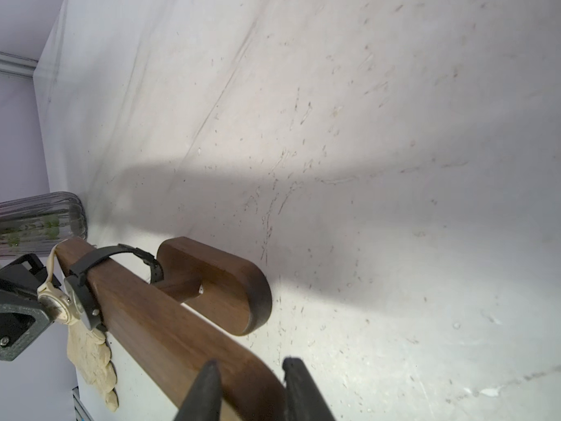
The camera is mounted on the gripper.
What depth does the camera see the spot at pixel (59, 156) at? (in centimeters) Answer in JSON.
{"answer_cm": 49.0}

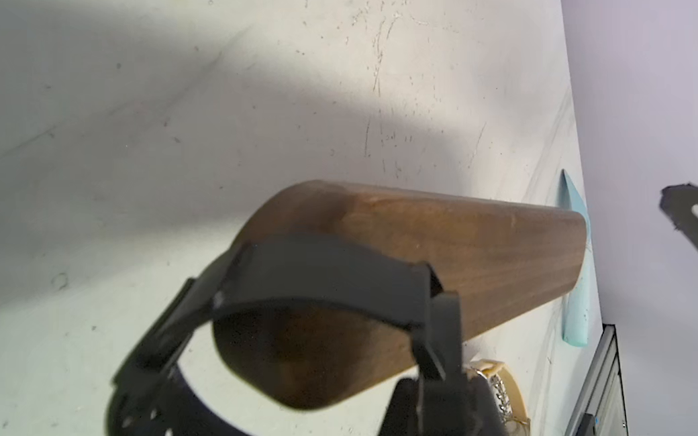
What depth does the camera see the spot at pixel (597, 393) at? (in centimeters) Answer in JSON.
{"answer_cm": 60.6}

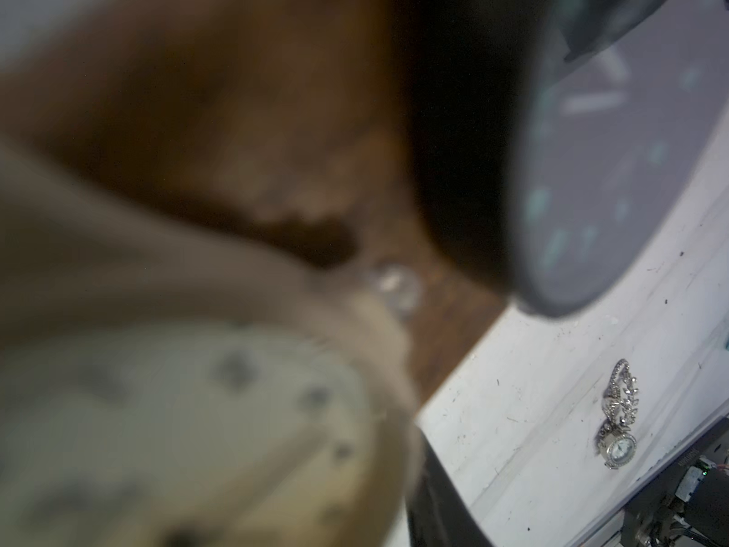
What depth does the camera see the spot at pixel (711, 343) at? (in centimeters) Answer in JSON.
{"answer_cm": 29.6}

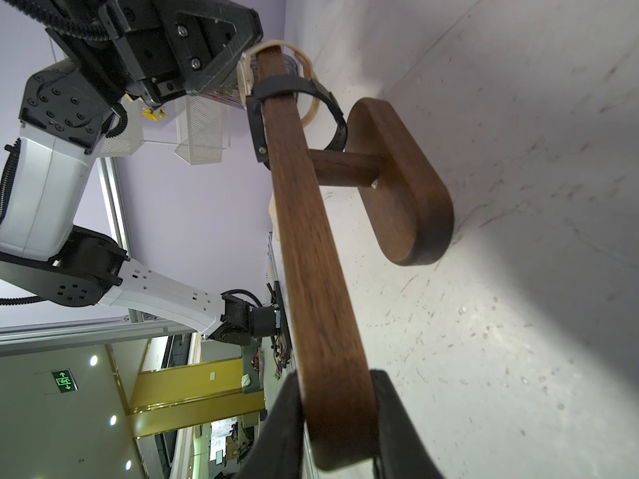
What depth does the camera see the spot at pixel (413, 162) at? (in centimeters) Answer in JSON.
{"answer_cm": 14.3}

